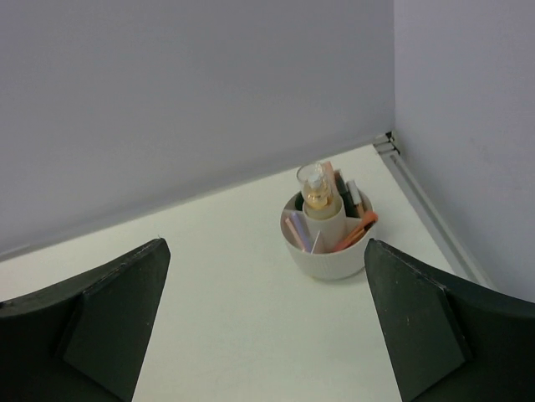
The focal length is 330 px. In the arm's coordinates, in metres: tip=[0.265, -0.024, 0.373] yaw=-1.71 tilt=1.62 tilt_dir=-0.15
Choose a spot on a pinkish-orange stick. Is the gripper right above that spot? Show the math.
Pinkish-orange stick: at (355, 231)
Where the gripper would land: below the image
Error right in the image ~ 0.052 m
Error up in the image ~ 0.214 m
Image right, in the arm's axes = (cos(yaw), sin(yaw)) = (cos(-1.71), sin(-1.71)) = (-0.139, -0.990)
Image up, in the arm's axes = (-sin(yaw), cos(yaw)) = (0.990, -0.139)
Move = error right * image right + error up * image up = 0.052 * (-0.139, -0.990) + 0.214 * (0.990, -0.139) = (0.205, -0.081) m
New position = tip + move = (0.265, -0.024) + (0.205, -0.081) = (0.470, -0.105) m
Length of the move = sqrt(0.205**2 + (-0.081)**2) = 0.220 m
Lined up (within 0.02 m)? 0.220 >= 0.02, so no
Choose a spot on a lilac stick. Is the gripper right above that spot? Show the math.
Lilac stick: at (302, 233)
Where the gripper would land: below the image
Error right in the image ~ -0.028 m
Error up in the image ~ 0.235 m
Image right, in the arm's axes = (cos(yaw), sin(yaw)) = (cos(-1.71), sin(-1.71)) = (-0.139, -0.990)
Image up, in the arm's axes = (-sin(yaw), cos(yaw)) = (0.990, -0.139)
Move = error right * image right + error up * image up = -0.028 * (-0.139, -0.990) + 0.235 * (0.990, -0.139) = (0.237, -0.005) m
New position = tip + move = (0.265, -0.024) + (0.237, -0.005) = (0.502, -0.029) m
Length of the move = sqrt(0.237**2 + (-0.005)**2) = 0.237 m
Lined up (within 0.02 m)? 0.237 >= 0.02, so no
